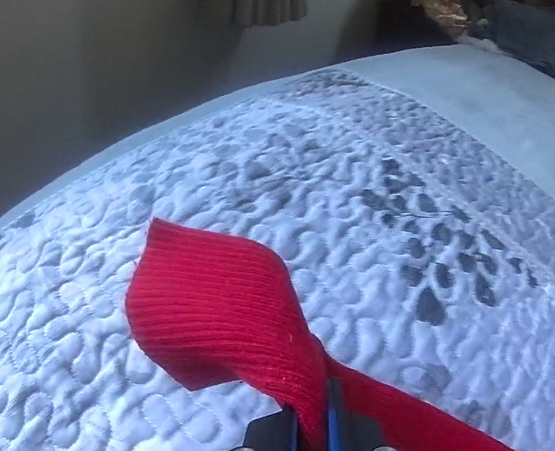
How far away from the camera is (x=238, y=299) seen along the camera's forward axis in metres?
0.12

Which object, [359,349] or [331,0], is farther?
[331,0]

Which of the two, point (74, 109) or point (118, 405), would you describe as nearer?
point (118, 405)

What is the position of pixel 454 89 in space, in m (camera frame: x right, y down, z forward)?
(0.287, -0.244, 0.518)

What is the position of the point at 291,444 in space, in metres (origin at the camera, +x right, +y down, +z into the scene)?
(0.003, 0.054, 0.075)

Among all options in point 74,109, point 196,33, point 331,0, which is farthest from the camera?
point 331,0

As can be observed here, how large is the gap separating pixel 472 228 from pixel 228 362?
0.27 metres

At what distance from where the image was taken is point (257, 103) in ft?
1.31

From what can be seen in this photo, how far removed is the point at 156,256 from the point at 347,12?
1.38 meters

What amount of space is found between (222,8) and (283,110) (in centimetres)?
53.1

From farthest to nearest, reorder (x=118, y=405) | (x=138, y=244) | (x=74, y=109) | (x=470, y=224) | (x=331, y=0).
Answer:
(x=331, y=0)
(x=74, y=109)
(x=470, y=224)
(x=138, y=244)
(x=118, y=405)

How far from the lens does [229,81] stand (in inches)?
38.78

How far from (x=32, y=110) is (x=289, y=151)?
0.64m

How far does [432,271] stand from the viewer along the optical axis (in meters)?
0.25

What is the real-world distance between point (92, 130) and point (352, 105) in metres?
0.64

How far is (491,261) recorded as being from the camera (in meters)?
0.27

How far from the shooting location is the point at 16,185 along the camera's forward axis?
66.3cm

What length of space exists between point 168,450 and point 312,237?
0.17 m

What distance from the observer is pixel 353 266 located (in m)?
0.25

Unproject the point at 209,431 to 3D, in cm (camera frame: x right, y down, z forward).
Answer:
(-3.8, 10.7, 16.3)

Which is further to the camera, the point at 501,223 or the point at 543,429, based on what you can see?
the point at 501,223

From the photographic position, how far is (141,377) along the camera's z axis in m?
0.18

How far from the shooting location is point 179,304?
121 millimetres
